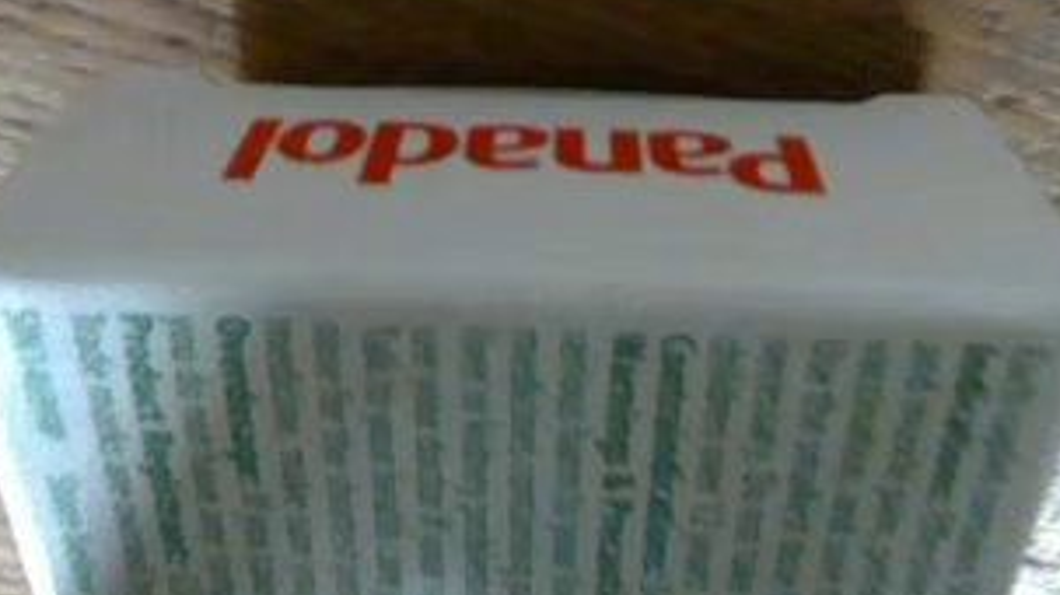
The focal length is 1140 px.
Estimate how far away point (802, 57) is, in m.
0.069
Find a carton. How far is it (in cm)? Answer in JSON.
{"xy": [523, 400], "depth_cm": 5.3}
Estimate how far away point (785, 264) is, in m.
0.052
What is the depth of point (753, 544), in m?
0.057
